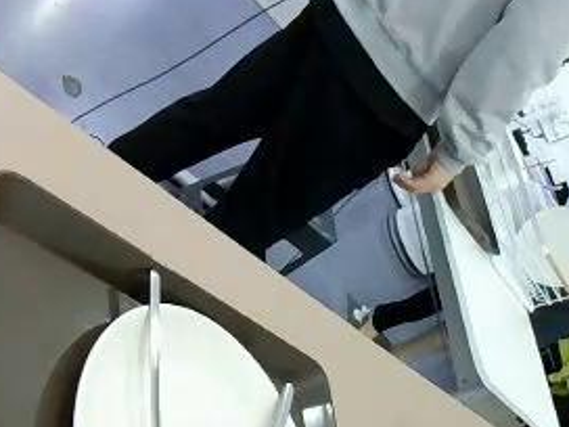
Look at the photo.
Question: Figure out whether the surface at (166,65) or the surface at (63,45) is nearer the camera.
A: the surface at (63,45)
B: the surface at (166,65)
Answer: A

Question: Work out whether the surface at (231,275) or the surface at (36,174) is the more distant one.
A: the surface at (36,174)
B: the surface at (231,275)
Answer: B

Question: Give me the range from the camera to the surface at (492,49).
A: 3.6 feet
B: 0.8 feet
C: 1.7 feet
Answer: A

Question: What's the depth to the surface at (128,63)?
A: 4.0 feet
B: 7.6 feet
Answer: B

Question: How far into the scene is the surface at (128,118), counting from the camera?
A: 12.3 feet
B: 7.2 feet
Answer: B

